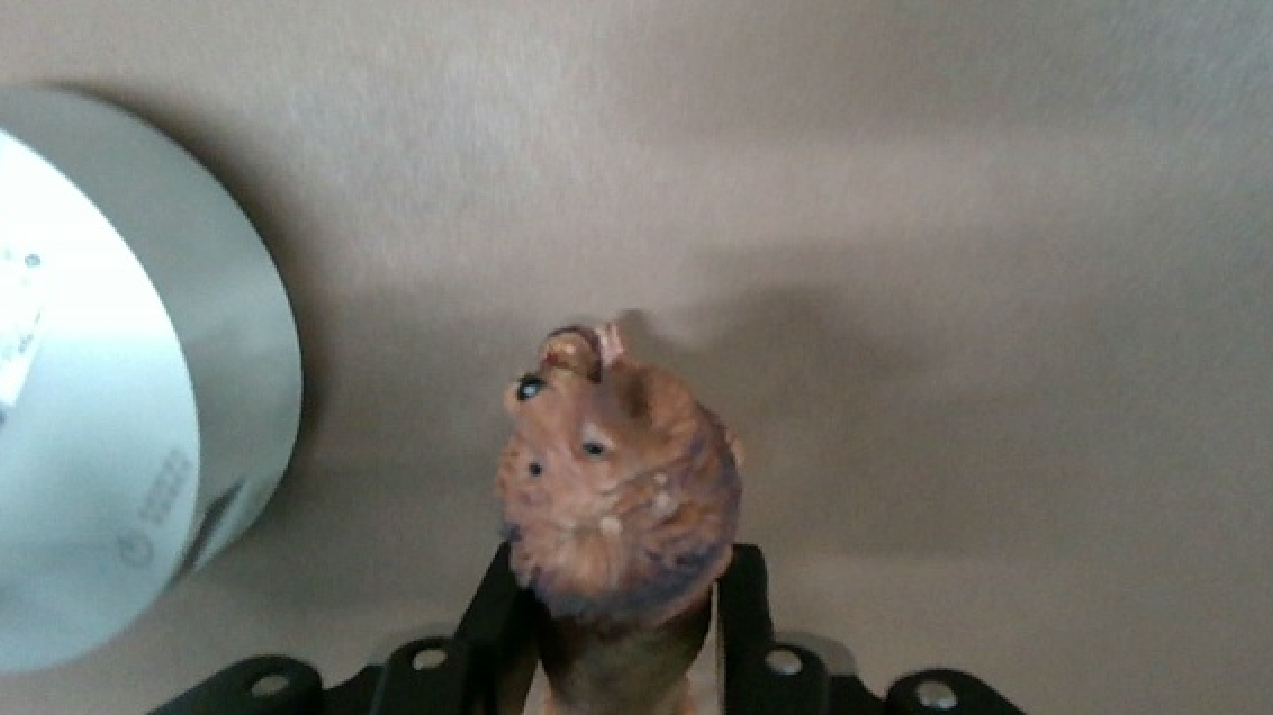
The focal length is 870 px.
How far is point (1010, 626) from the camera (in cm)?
19.0
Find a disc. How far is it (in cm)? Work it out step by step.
Location: (113, 428)
Edge pixels: (129, 115), (129, 623)
Size in the image = 623 - 115 = 508 px
Actual size ~ 10.0 cm
Distance from the camera = focal length * actual size / size in the image = 870 * 10.0 / 508 = 17.1 cm
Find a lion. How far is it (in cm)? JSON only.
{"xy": [612, 527], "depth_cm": 10.7}
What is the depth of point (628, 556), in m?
0.11
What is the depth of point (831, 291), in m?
0.18
